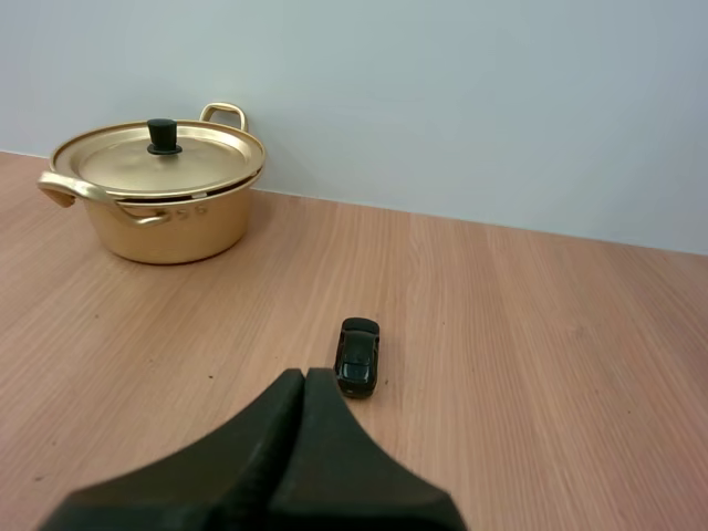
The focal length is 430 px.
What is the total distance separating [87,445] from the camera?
0.736 ft

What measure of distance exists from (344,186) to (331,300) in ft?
0.588

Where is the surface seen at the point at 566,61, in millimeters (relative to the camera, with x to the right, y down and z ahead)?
(188, -187, 380)

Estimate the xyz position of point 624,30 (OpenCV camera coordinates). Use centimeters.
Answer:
(22.8, -20.4, 36.1)

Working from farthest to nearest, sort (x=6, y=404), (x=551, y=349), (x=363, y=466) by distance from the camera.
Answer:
(x=551, y=349) > (x=6, y=404) > (x=363, y=466)

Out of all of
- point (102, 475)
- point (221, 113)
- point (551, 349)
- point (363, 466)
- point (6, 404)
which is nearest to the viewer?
point (363, 466)

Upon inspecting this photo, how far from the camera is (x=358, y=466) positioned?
0.065m

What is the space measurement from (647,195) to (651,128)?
0.072 m

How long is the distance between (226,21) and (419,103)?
0.196 meters

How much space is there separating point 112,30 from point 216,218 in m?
0.237

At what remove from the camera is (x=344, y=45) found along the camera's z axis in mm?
395

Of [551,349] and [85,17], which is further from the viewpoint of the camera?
[85,17]

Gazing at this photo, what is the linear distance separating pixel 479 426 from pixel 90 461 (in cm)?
21.5

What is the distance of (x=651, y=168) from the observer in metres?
0.427

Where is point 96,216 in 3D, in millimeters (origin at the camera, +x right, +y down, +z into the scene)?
(-194, -40, 318)

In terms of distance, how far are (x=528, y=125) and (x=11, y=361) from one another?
45.6 centimetres

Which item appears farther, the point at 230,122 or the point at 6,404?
the point at 230,122

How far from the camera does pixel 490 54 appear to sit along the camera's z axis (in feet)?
1.262

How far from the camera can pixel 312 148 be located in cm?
45.8

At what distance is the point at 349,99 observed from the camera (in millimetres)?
423

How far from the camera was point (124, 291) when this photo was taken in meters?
0.327

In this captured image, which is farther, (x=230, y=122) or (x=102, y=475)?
(x=230, y=122)

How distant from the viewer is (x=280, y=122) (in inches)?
17.52
